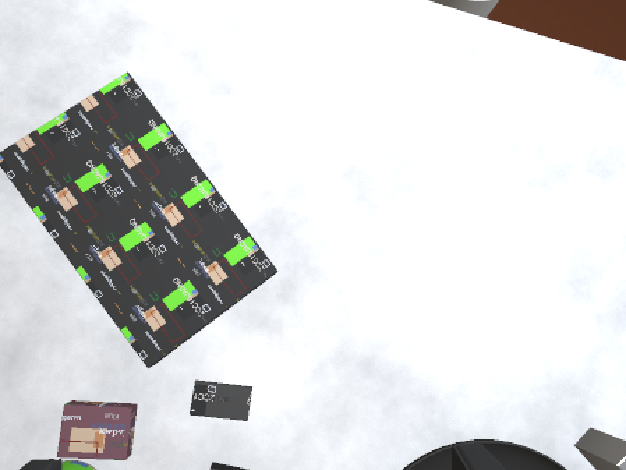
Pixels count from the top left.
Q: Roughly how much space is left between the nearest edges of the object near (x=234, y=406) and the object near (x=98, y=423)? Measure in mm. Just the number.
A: 47
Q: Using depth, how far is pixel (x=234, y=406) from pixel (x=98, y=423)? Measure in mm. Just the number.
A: 114
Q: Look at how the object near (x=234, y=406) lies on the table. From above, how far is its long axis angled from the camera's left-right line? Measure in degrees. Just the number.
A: 7
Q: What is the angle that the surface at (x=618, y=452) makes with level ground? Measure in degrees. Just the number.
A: 89
